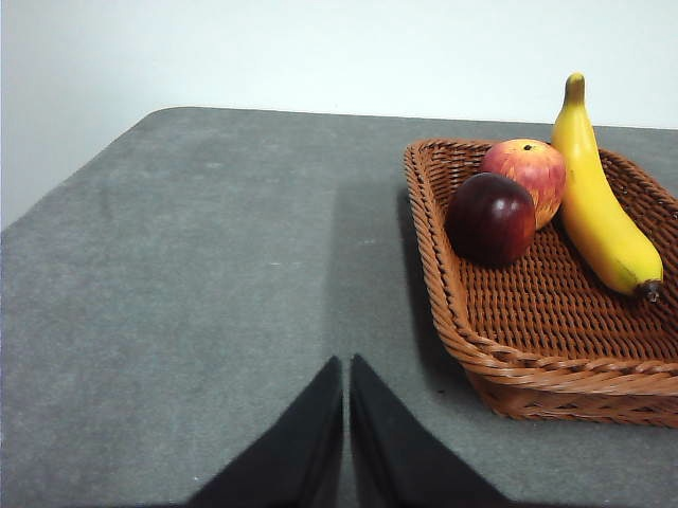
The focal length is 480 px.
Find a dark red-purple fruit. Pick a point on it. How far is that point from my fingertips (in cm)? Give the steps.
Where the fingertips would meet: at (350, 370), depth: about 12.3 cm
Dark red-purple fruit: at (491, 222), depth: about 32.8 cm
Ahead = object depth - fingertip depth = 32.8 - 12.3 = 20.5 cm
Right of the fingertips: about 9.7 cm
Down from the fingertips: about -5.1 cm
Straight-line distance = sqrt(ahead^2 + right^2 + down^2) = sqrt(20.5^2 + 9.7^2 + (-5.1)^2) = 23.2 cm
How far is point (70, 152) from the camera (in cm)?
71.8
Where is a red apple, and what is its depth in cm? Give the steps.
Pixel: (528, 161)
Edge pixels: (501, 142), (559, 202)
Span in the image = sqrt((559 - 501)^2 + (202 - 142)^2) = 83 px
Real span: about 6.5 cm
Depth = focal length * real span / span in the image = 480 * 6.5 / 83 = 37.6 cm
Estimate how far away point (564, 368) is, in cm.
20.5
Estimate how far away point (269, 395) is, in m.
0.260
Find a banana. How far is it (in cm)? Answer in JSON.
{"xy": [604, 233], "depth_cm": 33.8}
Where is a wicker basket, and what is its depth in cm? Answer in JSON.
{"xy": [549, 344], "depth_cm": 29.1}
